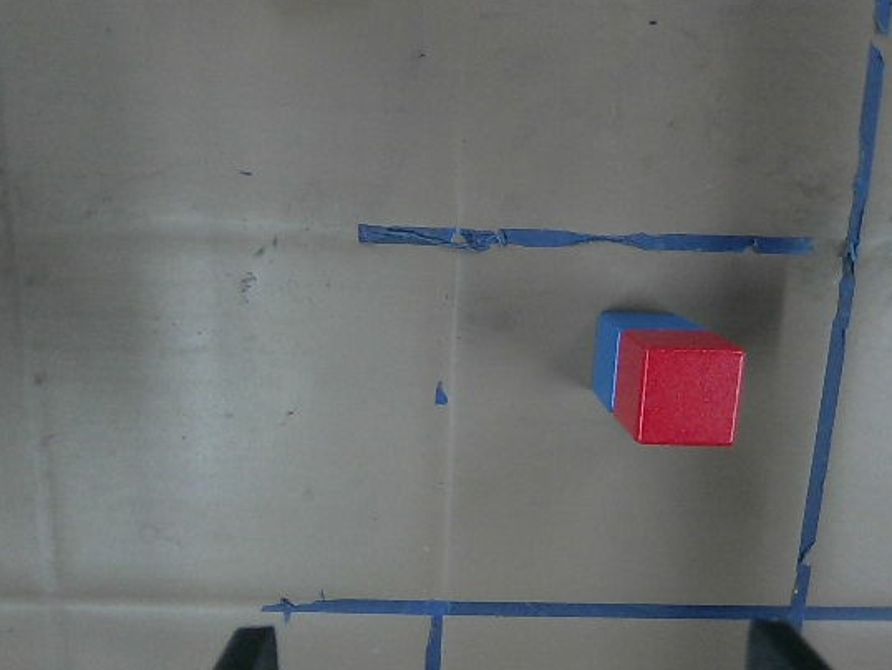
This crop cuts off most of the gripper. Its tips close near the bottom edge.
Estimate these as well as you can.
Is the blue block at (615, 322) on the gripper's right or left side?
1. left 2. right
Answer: 2
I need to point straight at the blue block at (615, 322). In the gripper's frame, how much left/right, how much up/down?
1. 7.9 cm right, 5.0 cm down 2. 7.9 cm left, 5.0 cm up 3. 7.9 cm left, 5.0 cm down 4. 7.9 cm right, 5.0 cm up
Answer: 4
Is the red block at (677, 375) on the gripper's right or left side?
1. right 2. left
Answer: 1
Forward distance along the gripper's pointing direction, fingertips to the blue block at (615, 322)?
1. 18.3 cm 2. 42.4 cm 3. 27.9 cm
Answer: 3
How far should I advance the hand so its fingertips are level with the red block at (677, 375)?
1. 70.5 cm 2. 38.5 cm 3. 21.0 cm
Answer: 3
